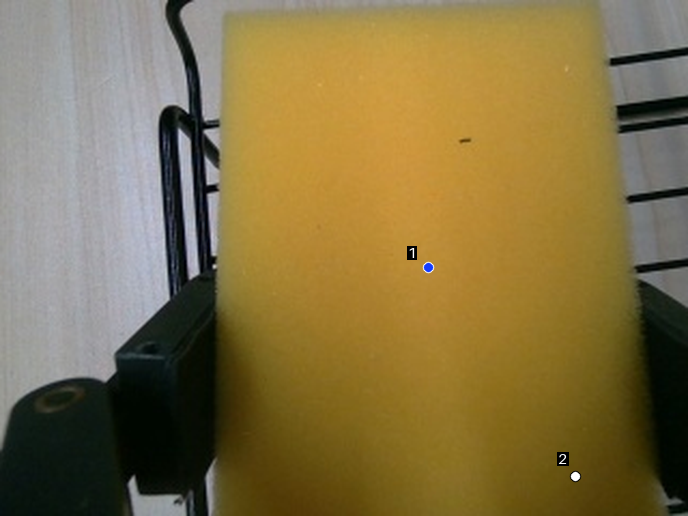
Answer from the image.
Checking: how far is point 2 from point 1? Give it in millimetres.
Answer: 39 mm
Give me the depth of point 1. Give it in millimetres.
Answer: 74 mm
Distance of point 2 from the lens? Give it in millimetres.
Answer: 70 mm
